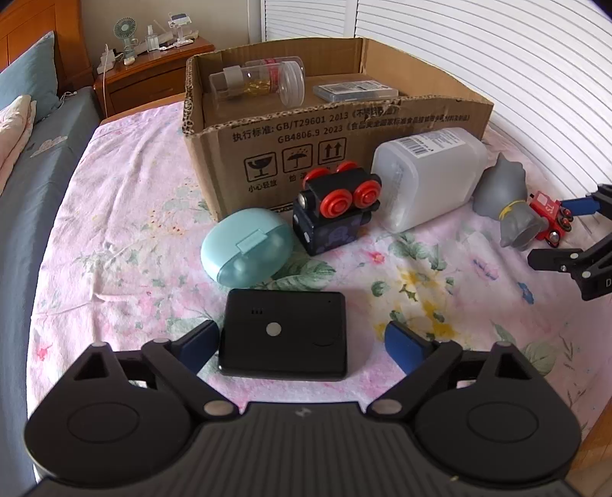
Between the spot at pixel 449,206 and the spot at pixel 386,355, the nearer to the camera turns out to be the spot at pixel 386,355.
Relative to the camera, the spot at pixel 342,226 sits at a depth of 17.0 centimetres.
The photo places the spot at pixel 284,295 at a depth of 15.6 centimetres.
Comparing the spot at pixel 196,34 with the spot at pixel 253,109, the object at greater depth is the spot at pixel 196,34.
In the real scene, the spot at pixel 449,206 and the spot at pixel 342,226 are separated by 9.1 centimetres, point to point.
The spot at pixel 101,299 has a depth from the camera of 16.0 centimetres.
